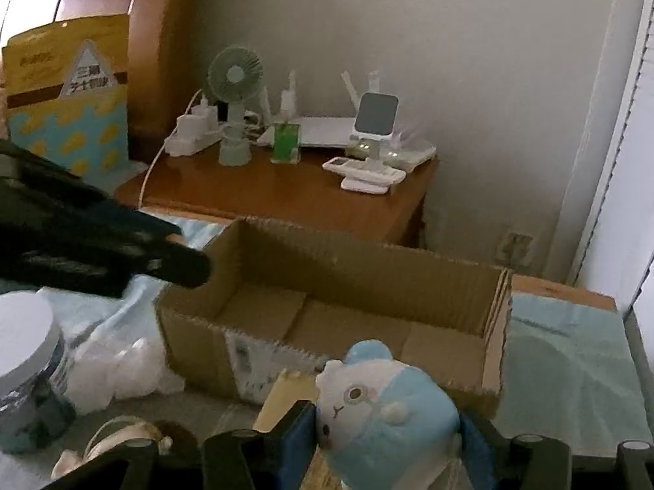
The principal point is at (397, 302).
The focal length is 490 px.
### Locate the hard jar in 3D relative to the camera. Output x, y, z in inches, where the axes are x right, y down, z forward.
(-9.2, 1.6, 8.9)

### How is the fluffy white toy positioned relative to the camera? Give its x, y, z in inches, where the axes are x right, y down, z forward.
(-7.3, 1.8, 11.6)

### Provide the 3D position vector of the squishy blue-and-white plush in the camera's frame, axes x right, y down, z forward, in inches.
(0.0, 1.3, 5.1)

